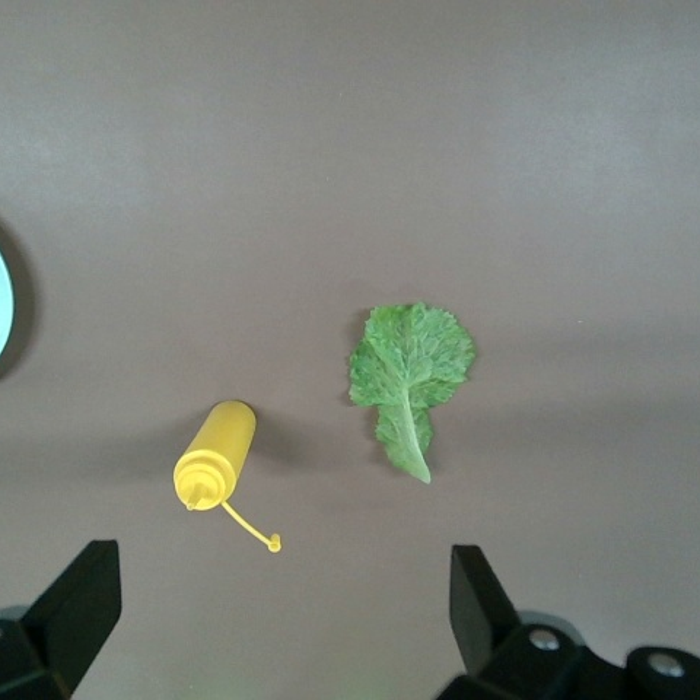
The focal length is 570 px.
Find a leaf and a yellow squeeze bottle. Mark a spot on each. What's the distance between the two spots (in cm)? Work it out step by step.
Leaf: pixel (413, 358), depth ≈ 53.2 cm
Yellow squeeze bottle: pixel (209, 467), depth ≈ 41.9 cm
Offset in the image plane ≈ 18.7 cm
Depth offset = 53.2 - 41.9 = 11.3 cm
Total distance = sqrt(offset in the image plane^2 + depth offset^2) = sqrt(18.7^2 + 11.3^2) = 21.8 cm
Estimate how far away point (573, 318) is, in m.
0.543
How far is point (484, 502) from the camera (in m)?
0.587
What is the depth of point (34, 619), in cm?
11.4
